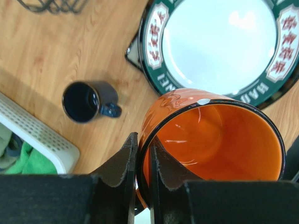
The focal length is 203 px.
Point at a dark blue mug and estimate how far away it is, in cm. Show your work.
Pixel: (83, 100)
Opposite edges: (62, 105), (118, 96)
Size in the image = sqrt((118 - 62)^2 + (105 - 96)^2) = 57 px
True size: about 8.9 cm
Depth = focal length * true size / size in the image = 203 * 8.9 / 57 = 31.7 cm
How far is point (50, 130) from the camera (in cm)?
39.7
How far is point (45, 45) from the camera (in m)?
0.39
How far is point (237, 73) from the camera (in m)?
0.28
